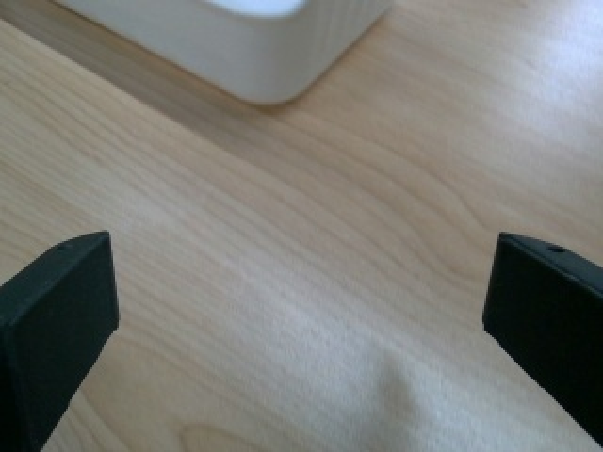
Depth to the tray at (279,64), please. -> roughly 6.2 inches
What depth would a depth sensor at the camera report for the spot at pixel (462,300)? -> roughly 5.7 inches
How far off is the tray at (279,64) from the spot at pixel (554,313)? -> roughly 4.8 inches
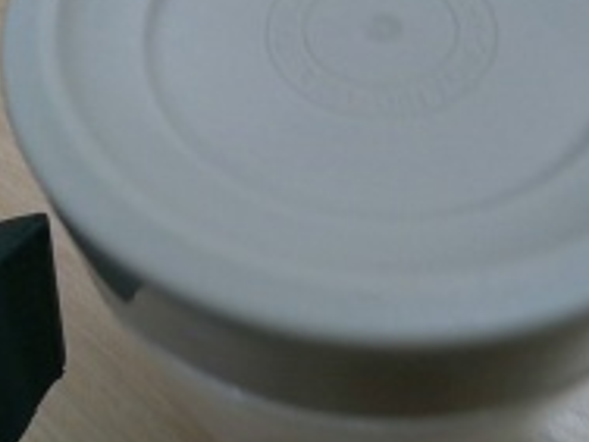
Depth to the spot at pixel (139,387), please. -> roughly 5.5 inches
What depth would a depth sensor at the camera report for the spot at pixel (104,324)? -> roughly 5.8 inches
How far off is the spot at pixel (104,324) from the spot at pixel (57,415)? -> roughly 0.8 inches
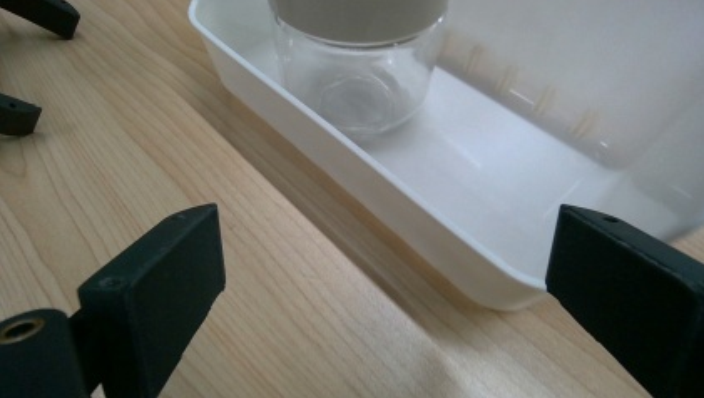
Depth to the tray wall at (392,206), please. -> roughly 5.9 inches
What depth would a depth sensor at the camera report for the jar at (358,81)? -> roughly 6.2 inches
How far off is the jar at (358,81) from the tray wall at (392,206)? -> roughly 2.2 inches
